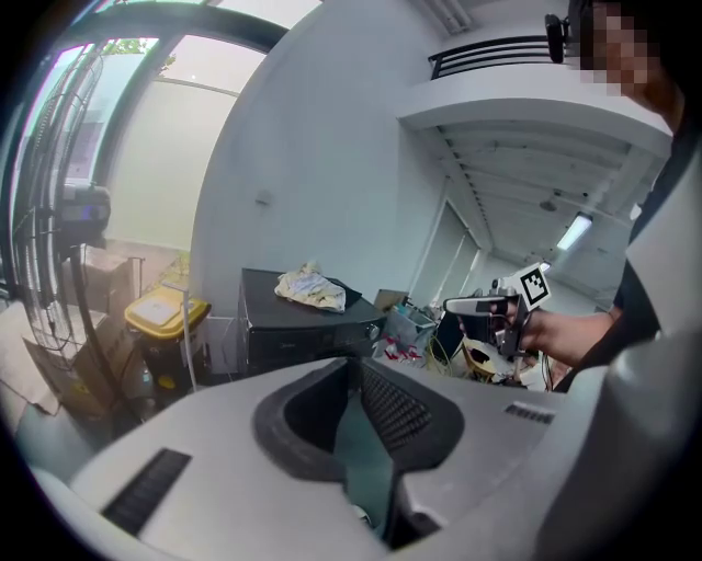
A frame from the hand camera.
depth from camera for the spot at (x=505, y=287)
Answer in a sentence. I'd estimate 23.5 centimetres.
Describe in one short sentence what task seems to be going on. Someone seems to be using a hand-held gripper to do laundry, with a crumpled cloth lying on a dark washing machine.
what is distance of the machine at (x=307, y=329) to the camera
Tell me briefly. Close to 49.4 centimetres.
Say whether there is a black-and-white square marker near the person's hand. Yes, there is.
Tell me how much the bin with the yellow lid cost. The photo can't show what the yellow-lidded bin cost.
